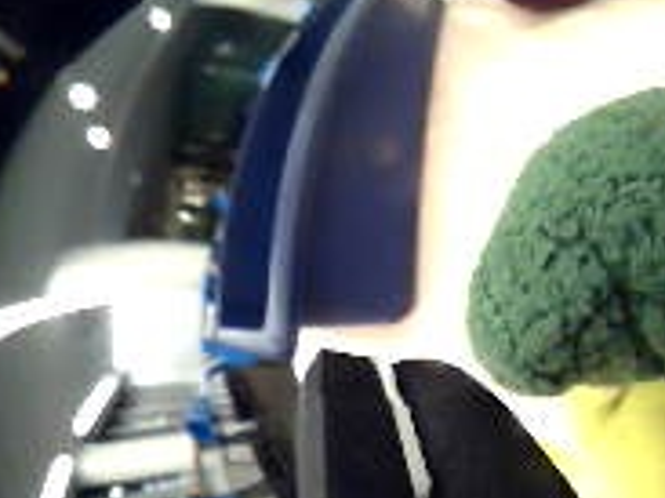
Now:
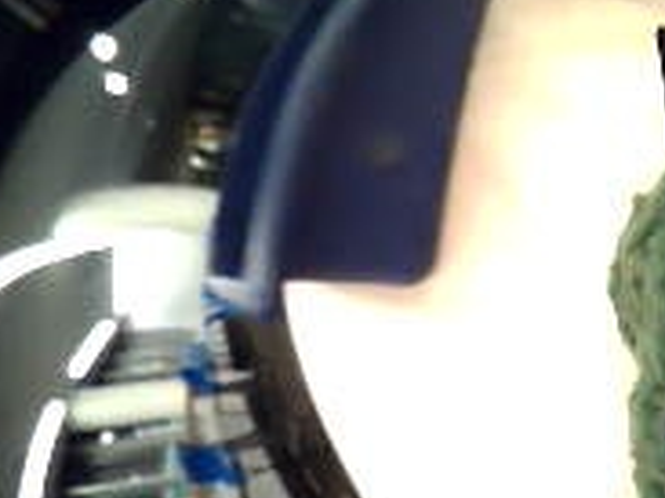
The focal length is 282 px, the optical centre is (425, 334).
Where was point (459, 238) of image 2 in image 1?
[430, 278]
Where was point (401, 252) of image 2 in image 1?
[383, 296]
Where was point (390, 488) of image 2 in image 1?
out of view
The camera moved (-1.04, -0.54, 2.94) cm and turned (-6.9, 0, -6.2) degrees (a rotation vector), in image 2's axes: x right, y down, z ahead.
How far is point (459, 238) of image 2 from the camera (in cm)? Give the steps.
Match in image 1: (430, 278)
Lens distortion: small
Without the rotation = (430, 278) rotated by (6.9, 0, 6.2) degrees = (438, 243)
Parallax in x = 438 - 459 = -21 px
Pixels from centre = 438 - 425 = 13 px
Depth = (focal length * move right - pixels from centre * move ahead) / parallax = (282 * (-1.04) - 13 * 2.94) / (-21) = (-293.28 - 38.22) / (-21) = -331.5 / (-21) = 15.8 cm
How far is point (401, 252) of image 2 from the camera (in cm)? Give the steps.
Match in image 1: (383, 296)
Lens distortion: small
Without the rotation = (383, 296) rotated by (6.9, 0, 6.2) degrees = (388, 256)
Parallax in x = 388 - 401 = -13 px
Pixels from centre = 388 - 425 = -37 px
Depth = (focal length * move right - pixels from centre * move ahead) / parallax = (282 * (-1.04) - (-37) * 2.94) / (-13) = (-293.28 - (-108.78)) / (-13) = -184.5 / (-13) = 14.2 cm
